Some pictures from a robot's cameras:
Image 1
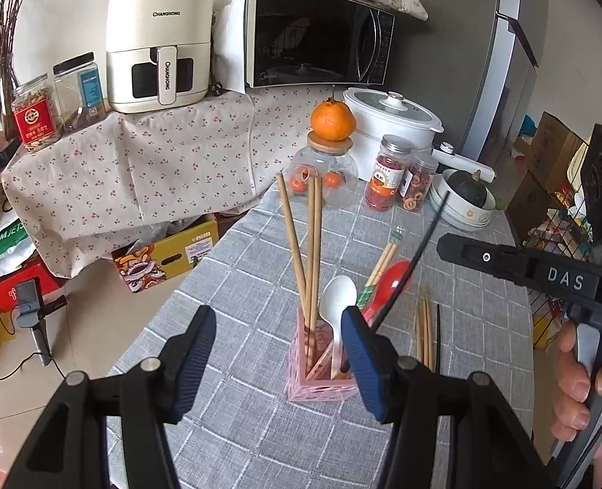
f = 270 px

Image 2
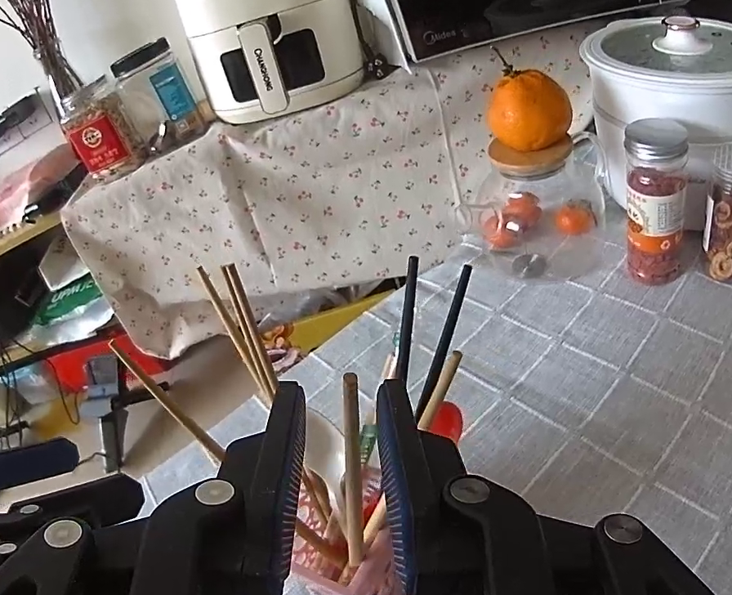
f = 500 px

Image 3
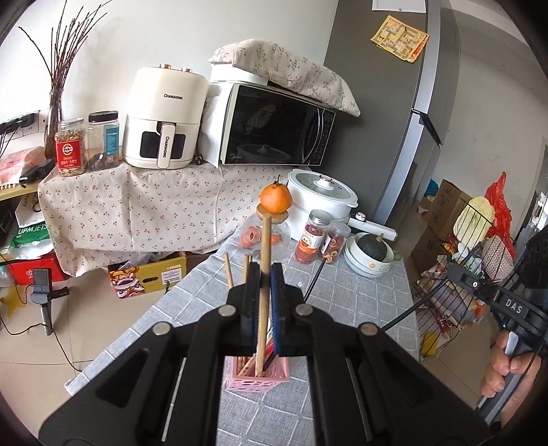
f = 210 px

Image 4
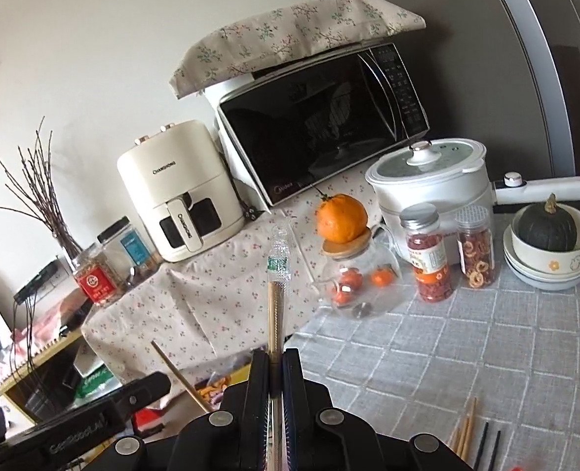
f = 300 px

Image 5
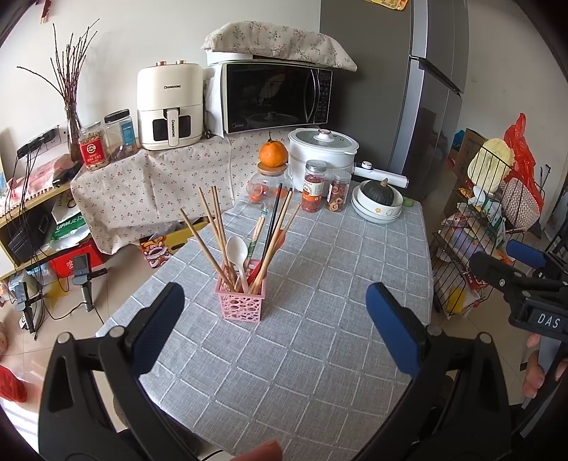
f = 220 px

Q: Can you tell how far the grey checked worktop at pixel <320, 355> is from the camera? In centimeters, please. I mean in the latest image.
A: 32.4 centimetres.
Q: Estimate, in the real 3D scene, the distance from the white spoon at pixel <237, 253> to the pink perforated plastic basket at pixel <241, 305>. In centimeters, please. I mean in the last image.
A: 8.6 centimetres.
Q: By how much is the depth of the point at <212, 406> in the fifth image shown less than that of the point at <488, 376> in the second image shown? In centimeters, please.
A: 17.9 centimetres.
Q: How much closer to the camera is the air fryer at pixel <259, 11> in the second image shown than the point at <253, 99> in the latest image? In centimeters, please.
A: 9.3 centimetres.
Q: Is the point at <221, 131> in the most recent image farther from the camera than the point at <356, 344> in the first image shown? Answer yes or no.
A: Yes.
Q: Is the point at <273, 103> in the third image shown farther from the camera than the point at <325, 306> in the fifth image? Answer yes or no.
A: Yes.
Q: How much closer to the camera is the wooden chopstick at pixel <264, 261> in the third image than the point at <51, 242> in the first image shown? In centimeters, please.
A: 26.8 centimetres.
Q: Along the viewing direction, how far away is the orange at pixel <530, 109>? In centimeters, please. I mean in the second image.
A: 39.0 centimetres.
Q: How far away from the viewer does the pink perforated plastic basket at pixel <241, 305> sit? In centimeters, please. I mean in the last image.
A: 33.7 centimetres.
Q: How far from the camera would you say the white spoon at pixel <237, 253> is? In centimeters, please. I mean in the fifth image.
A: 35.2 centimetres.
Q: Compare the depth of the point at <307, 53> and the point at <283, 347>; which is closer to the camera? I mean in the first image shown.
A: The point at <283, 347>.
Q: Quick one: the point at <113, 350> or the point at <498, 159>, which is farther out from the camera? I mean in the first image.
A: The point at <498, 159>.
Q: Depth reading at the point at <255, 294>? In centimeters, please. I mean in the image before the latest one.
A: 70.5 centimetres.
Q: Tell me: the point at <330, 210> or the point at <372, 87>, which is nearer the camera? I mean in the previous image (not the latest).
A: The point at <330, 210>.
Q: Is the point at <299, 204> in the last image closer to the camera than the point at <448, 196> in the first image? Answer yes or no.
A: No.
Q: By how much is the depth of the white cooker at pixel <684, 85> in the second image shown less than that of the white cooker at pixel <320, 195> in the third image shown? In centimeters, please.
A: 21.3 centimetres.
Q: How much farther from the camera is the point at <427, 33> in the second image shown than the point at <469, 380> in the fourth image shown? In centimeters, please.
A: 24.6 centimetres.
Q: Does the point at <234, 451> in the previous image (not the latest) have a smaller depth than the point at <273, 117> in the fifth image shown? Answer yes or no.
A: Yes.
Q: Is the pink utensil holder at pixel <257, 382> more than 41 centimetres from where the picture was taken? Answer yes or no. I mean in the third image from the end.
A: No.
